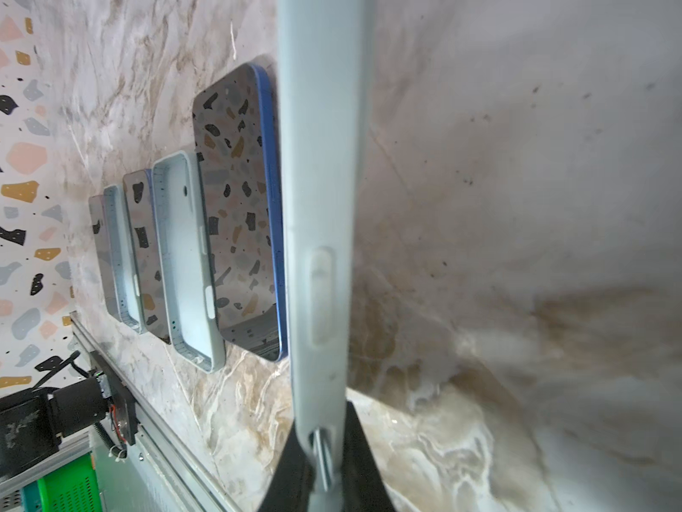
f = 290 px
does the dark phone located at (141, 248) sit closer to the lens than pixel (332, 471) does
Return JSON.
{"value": false}
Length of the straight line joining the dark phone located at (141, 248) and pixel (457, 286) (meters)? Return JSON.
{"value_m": 0.282}
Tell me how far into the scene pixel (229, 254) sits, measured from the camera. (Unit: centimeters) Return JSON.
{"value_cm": 18.6}
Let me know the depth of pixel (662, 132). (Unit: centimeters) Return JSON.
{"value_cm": 7.0}
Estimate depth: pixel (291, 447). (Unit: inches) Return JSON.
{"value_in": 2.8}
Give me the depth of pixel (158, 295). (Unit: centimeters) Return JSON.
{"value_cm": 25.4}
